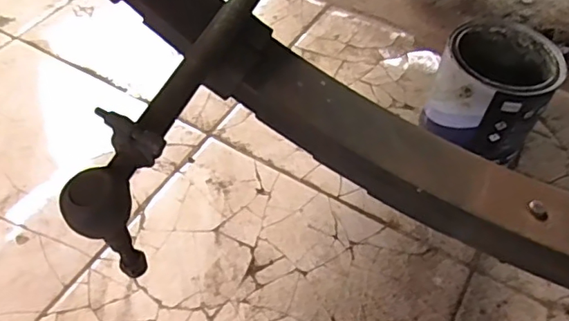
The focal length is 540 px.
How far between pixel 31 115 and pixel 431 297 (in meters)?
0.598

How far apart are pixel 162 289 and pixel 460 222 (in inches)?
14.24

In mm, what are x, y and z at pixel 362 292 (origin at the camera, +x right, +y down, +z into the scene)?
(94, 158, 658)

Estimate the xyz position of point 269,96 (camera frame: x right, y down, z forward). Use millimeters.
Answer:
(-12, -52, 433)

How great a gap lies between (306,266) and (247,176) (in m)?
0.152

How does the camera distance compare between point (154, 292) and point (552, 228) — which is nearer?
point (552, 228)

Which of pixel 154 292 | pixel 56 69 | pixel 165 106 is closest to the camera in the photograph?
pixel 165 106

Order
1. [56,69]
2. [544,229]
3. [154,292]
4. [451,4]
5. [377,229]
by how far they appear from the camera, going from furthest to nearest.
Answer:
1. [451,4]
2. [56,69]
3. [377,229]
4. [154,292]
5. [544,229]

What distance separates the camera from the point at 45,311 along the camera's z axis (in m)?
0.606

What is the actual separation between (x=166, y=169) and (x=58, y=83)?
23.3cm

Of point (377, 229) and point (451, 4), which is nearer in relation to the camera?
point (377, 229)

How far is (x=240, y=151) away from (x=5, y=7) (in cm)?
50.3

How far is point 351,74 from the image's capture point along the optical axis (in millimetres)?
888

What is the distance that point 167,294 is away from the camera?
24.94 inches

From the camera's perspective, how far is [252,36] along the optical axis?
0.434m

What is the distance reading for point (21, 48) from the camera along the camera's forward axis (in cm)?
84.9

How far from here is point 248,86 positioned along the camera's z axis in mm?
426

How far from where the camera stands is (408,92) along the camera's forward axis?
0.861 meters

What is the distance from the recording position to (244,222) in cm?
70.1

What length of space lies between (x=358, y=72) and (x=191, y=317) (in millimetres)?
483

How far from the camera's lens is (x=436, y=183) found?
43.5 cm

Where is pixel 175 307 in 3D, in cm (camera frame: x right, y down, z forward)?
(-12.6, 17.0, 62.5)

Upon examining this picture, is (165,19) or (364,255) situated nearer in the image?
(165,19)
